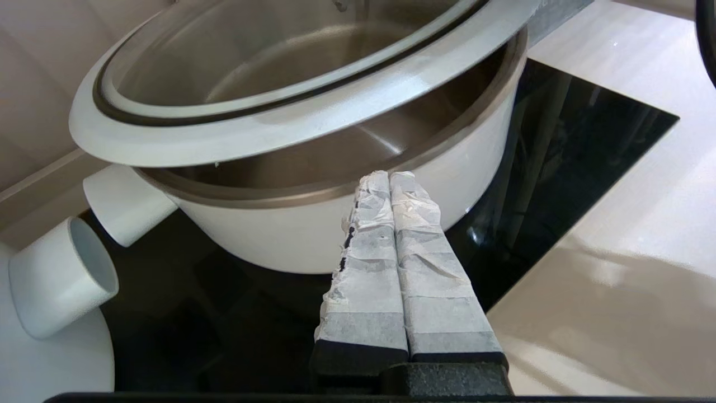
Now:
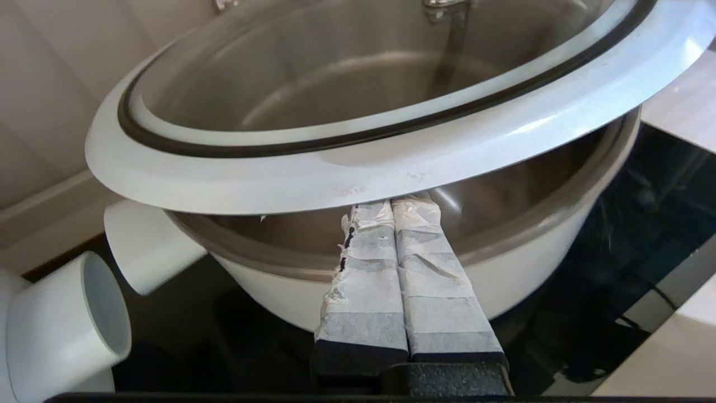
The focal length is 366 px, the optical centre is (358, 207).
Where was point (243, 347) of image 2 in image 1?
[218, 293]
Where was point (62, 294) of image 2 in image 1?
[52, 253]
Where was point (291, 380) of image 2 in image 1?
[261, 314]
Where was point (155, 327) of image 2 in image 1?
[140, 286]
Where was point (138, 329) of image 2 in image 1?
[125, 290]
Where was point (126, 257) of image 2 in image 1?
[107, 217]
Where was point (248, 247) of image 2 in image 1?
[207, 189]
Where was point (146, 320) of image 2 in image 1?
[132, 282]
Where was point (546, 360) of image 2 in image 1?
hidden
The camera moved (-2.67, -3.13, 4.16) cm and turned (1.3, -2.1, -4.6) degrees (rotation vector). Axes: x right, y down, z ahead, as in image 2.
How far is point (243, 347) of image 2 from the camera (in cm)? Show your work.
In image 1: (218, 293)
Lens distortion: small
Without the rotation = (218, 293) rotated by (-1.3, 2.1, 4.6) degrees = (226, 290)
Shift in y = 290 - 347 = -57 px
Pixels from centre = 290 - 207 = 83 px
Depth = (focal length * move down - pixels from centre * move ahead) / shift = (366 * (-3.13) - 83 * 4.16) / (-57) = (-1145.58 - 345.28) / (-57) = -1490.86 / (-57) = 26.2 cm
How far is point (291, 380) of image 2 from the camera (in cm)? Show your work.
In image 1: (261, 314)
Lens distortion: small
Without the rotation = (261, 314) rotated by (-1.3, 2.1, 4.6) degrees = (266, 314)
Shift in y = 314 - 380 = -66 px
Pixels from centre = 314 - 207 = 107 px
Depth = (focal length * move down - pixels from centre * move ahead) / shift = (366 * (-3.13) - 107 * 4.16) / (-66) = (-1145.58 - 445.12) / (-66) = -1590.7 / (-66) = 24.1 cm
